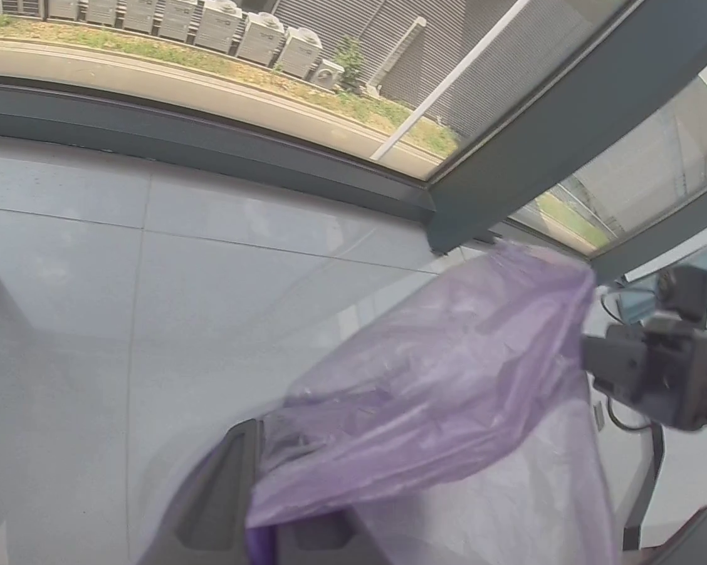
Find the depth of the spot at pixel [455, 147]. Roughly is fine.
73 cm.
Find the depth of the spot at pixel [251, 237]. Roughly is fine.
51 cm.
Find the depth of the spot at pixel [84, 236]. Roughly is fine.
34 cm.
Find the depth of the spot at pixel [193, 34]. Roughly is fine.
36 cm.
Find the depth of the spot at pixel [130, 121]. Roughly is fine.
39 cm.
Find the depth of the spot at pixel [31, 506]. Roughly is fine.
20 cm.
